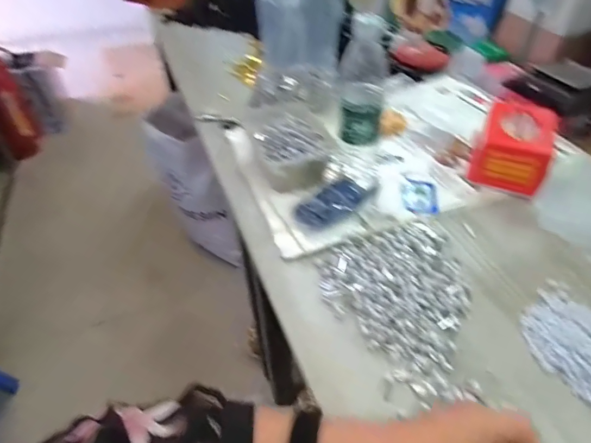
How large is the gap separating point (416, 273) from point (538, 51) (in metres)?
1.846

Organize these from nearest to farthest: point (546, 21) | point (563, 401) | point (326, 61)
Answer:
point (563, 401)
point (326, 61)
point (546, 21)

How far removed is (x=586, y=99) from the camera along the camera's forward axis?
1747 mm

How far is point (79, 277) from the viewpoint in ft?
4.242

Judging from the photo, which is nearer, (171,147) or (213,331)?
(171,147)

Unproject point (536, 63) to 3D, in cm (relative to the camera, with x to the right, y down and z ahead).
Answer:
(112.6, -73.8, 181.0)

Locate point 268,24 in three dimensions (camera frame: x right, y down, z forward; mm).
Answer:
(-42, -313, 639)

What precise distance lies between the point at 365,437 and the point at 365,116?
1.339ft

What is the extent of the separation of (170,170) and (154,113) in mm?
162

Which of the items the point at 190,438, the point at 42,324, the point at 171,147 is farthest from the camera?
the point at 42,324

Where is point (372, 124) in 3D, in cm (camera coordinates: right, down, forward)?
(10.8, -13.5, 55.3)

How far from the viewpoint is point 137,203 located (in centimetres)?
129.4

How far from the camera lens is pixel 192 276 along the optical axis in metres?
1.467

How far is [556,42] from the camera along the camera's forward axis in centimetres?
169.7

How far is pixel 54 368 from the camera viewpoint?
4.292 ft

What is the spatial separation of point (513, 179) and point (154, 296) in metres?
1.213

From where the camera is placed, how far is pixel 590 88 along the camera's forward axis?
5.572 ft

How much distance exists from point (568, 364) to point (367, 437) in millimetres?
263

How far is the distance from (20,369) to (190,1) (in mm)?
1215

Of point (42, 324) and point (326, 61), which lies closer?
point (326, 61)

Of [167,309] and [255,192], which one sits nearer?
[255,192]

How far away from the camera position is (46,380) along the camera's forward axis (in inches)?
51.12

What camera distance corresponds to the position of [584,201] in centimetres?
58.5
